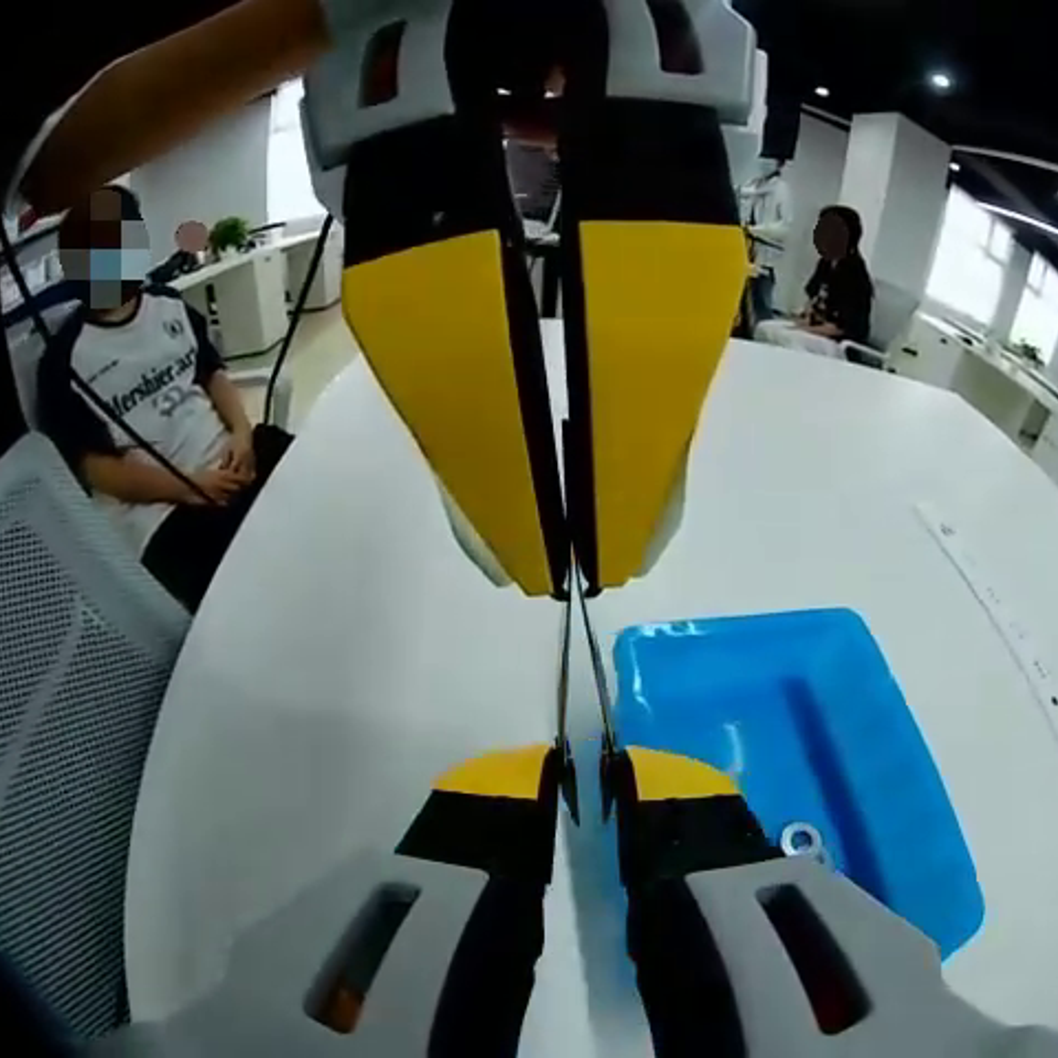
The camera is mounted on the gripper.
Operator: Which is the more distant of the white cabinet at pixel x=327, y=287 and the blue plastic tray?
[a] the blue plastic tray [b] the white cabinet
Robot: b
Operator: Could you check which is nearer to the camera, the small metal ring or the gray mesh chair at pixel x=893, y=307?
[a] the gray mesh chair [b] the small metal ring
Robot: b
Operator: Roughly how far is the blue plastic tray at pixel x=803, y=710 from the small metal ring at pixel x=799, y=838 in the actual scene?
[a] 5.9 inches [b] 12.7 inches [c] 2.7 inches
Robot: c
